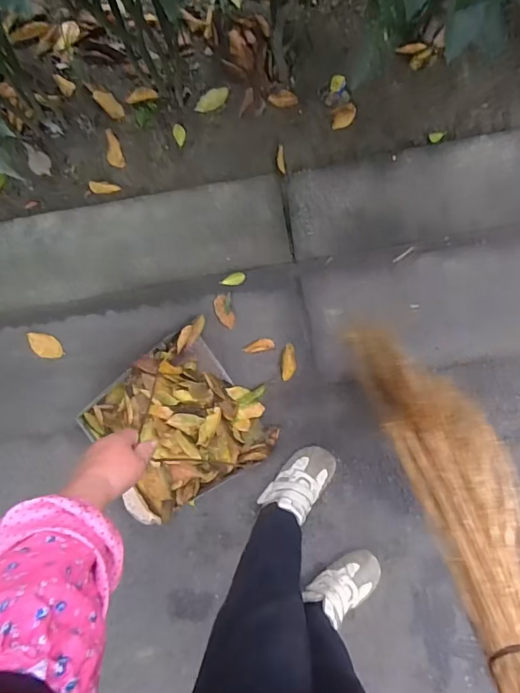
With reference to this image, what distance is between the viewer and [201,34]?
1.05 meters

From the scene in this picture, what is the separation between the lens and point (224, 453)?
3.254ft

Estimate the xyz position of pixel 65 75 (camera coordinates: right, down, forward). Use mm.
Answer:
(-465, -649, 1077)

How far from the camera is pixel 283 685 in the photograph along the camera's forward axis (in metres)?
0.49

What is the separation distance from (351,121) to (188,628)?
1.24 m

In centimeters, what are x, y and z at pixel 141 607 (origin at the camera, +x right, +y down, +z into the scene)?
(-28.2, 62.0, 106.8)

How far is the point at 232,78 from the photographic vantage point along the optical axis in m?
1.06

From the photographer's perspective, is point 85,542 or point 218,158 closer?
point 85,542

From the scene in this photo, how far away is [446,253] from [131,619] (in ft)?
3.79

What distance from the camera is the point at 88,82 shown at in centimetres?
107.1

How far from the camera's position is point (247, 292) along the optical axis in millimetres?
1096

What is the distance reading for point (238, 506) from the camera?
42.33 inches

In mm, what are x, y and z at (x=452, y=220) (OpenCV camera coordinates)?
(456, -297, 1064)

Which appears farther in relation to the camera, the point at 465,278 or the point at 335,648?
the point at 465,278

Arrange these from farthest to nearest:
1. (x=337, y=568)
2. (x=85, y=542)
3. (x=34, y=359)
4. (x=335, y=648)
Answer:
1. (x=34, y=359)
2. (x=337, y=568)
3. (x=335, y=648)
4. (x=85, y=542)

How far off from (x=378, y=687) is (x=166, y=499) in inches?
25.73

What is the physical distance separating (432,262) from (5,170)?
914mm

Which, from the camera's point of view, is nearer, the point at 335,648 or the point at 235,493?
the point at 335,648

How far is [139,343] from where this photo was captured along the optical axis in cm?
110.8

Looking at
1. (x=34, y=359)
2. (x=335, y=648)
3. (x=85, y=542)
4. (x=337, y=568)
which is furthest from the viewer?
(x=34, y=359)

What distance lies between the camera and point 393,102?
1.02 m

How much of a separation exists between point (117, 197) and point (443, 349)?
0.85 metres

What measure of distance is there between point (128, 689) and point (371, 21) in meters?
1.45
